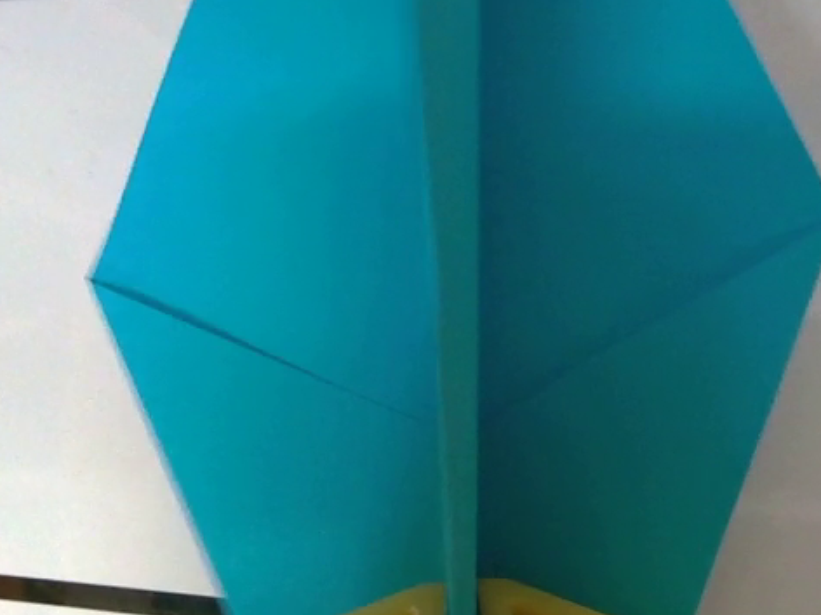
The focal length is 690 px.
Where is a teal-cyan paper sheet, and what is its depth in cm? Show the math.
Pixel: (456, 273)
Edges: (133, 172), (770, 399)
Size in the image = sqrt((770 - 133)^2 + (399 - 172)^2) = 676 px
Actual size: about 9.1 cm
Distance from the camera = focal length * actual size / size in the image = 690 * 9.1 / 676 = 9.3 cm
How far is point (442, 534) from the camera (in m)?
0.09
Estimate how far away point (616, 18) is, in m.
0.09
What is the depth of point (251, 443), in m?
0.10
